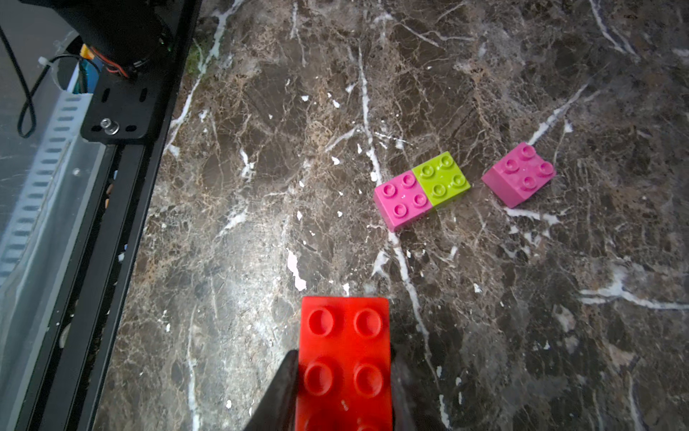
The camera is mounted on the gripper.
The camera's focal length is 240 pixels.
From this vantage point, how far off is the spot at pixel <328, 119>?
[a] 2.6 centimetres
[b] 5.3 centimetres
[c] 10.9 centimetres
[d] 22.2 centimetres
d
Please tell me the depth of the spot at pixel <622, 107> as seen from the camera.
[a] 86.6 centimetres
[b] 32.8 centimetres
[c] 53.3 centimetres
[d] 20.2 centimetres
d
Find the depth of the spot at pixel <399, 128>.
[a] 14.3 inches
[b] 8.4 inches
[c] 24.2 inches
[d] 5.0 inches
b
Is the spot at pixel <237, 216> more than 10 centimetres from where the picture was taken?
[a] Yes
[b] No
a
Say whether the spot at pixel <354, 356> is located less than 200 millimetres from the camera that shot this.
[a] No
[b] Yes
b
